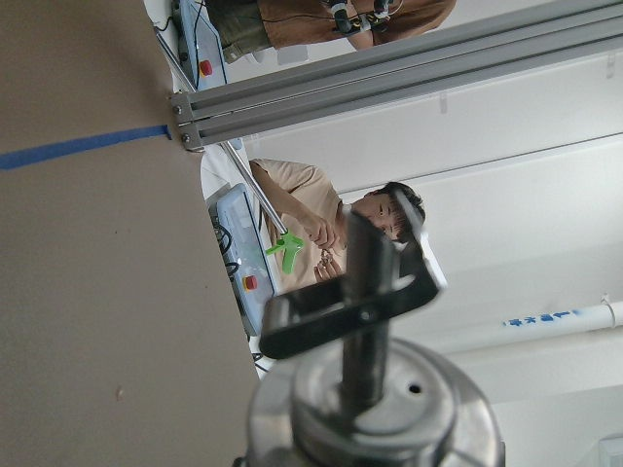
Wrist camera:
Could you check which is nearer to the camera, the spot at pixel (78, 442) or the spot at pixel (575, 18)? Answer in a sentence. It looks like the spot at pixel (78, 442) is nearer.
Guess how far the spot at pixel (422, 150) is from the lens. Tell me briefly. Around 244.2 centimetres.
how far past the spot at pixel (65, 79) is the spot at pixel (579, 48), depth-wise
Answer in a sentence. The gap is 12.6 centimetres.
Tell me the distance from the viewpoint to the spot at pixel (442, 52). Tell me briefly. Somewhere near 48.1 centimetres.
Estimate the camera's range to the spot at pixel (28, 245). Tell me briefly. Somewhere near 27.4 centimetres.
